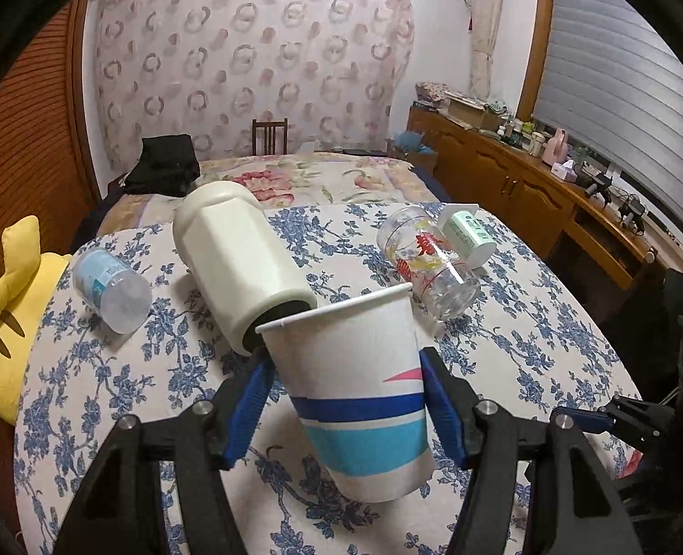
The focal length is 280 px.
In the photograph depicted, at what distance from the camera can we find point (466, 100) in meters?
1.347

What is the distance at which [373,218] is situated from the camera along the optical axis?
0.369 metres

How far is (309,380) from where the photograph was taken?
0.091m

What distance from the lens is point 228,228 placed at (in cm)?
18.7

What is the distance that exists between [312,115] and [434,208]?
1.727 meters

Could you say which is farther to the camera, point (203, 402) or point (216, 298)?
point (216, 298)

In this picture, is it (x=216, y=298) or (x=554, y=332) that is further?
(x=554, y=332)

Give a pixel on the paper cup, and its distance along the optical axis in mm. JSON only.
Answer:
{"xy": [354, 387], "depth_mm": 88}

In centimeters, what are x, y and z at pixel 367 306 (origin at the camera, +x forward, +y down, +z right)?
(8.9, 0.9, 0.8)

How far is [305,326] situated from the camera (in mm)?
89

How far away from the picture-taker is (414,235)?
248 millimetres

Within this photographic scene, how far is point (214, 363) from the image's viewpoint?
0.619 feet

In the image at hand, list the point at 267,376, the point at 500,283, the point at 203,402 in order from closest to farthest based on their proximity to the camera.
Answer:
the point at 203,402, the point at 267,376, the point at 500,283

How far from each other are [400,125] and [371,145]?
0.321m

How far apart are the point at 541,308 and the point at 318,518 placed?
0.315 meters

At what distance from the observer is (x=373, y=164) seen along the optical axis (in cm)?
126.7

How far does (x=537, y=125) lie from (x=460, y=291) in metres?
1.943

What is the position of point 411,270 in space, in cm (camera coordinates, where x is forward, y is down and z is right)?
(24.4, -0.7, 6.2)
